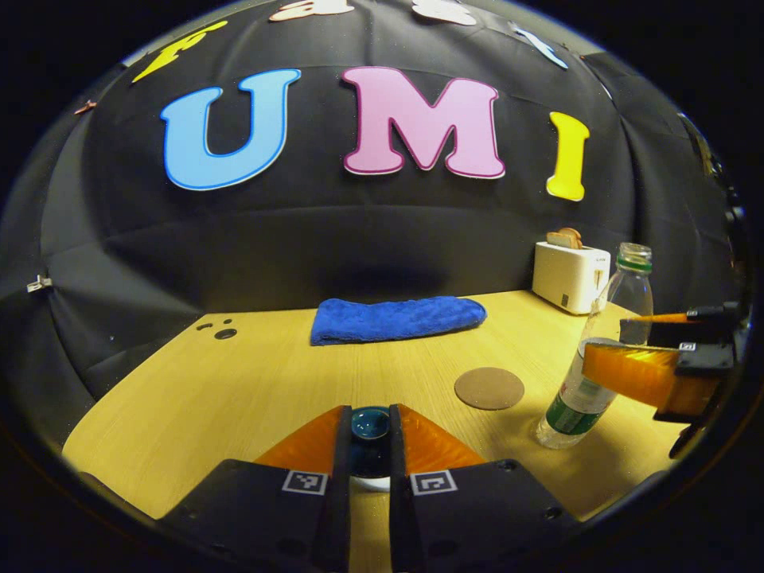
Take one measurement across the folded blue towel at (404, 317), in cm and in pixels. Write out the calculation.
Actual size ≈ 35.0 cm
Endpoints: (313, 323), (487, 312)
Size in pixels = √((487 − 313)² + (323 − 312)²) = 174 px
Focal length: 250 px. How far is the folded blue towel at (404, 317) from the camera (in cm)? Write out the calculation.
Distance from the camera = focal length × actual size / size in pixels = 250 × 35.0 / 174 = 50.3 cm
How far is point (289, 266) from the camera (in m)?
0.554
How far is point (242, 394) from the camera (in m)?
0.305
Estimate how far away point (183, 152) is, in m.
0.364
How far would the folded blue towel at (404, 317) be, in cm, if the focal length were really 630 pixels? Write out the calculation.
Distance from the camera = focal length × actual size / size in pixels = 630 × 35.0 / 174 = 126.7 cm
